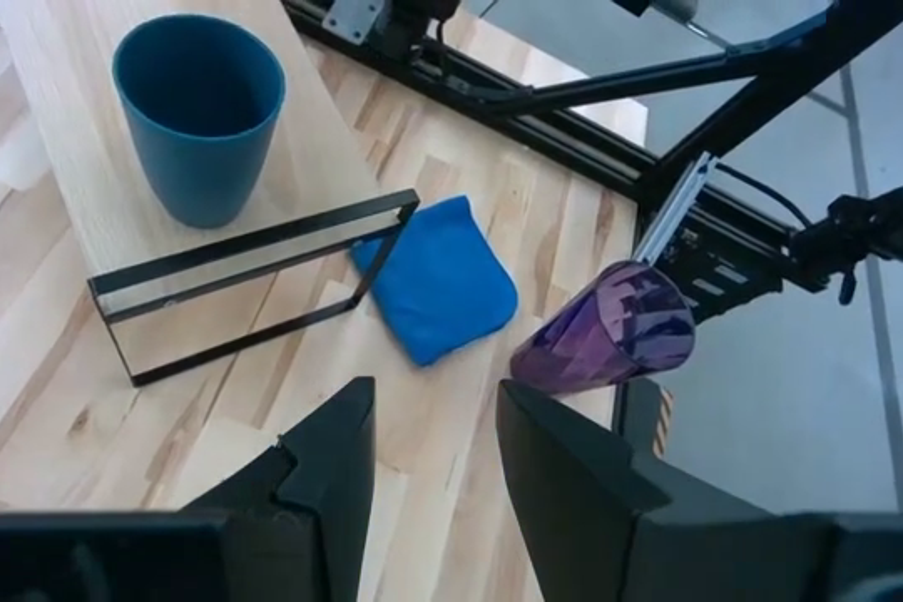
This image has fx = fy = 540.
Question: If the wrist camera rolled 180 degrees about its lens axis, on which side of the small dark blue cup near (x=201, y=109) would the plank near (x=59, y=101) appear, right or left?
Answer: right

Question: Would a rule saying the gripper must be to the left of the small dark blue cup near (x=201, y=109), in the camera's view, be satisfied?
Answer: no

Question: To hold on to the plank near (x=59, y=101) for as long as possible while panning, which way should the camera go, right or left?
Answer: left

